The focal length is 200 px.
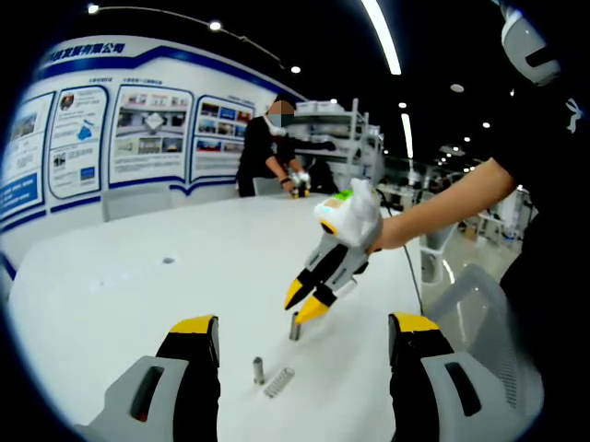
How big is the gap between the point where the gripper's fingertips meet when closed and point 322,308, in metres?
0.14

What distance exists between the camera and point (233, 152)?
8.003 feet

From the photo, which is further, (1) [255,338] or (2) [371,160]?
(2) [371,160]

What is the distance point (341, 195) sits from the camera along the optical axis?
0.776 feet

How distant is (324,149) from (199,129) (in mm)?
1577

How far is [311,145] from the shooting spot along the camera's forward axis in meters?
2.44

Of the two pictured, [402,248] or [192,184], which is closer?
[402,248]

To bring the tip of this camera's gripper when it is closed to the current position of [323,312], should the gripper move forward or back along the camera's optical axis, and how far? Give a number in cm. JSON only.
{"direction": "forward", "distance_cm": 12.6}

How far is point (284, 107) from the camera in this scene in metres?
1.28

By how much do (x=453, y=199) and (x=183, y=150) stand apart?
7.763 feet

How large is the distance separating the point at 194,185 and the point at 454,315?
8.208 feet

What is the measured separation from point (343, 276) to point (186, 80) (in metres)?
2.50

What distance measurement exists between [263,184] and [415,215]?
4.680 ft

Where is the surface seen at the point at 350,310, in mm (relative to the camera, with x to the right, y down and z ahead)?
(102, 172, 359)

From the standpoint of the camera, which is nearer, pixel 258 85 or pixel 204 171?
pixel 204 171

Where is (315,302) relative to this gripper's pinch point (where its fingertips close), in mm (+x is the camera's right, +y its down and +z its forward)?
(17, 42, 125)

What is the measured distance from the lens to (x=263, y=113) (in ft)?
8.64

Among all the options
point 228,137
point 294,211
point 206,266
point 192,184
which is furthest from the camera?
point 228,137

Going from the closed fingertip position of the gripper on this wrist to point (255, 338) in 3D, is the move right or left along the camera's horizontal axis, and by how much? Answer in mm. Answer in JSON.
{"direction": "left", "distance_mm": 75}

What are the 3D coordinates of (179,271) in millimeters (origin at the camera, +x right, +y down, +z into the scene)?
(-299, 113, 409)

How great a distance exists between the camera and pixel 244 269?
18.50 inches

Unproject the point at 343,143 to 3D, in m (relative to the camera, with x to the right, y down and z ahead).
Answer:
(0.591, -1.128, 2.470)

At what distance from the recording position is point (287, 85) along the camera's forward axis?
280.8 centimetres

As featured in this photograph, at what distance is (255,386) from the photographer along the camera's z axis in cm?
18.7

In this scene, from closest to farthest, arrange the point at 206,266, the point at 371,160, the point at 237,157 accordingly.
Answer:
the point at 206,266
the point at 237,157
the point at 371,160

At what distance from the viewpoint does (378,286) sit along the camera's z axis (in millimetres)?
449

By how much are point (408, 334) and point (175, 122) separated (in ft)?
7.84
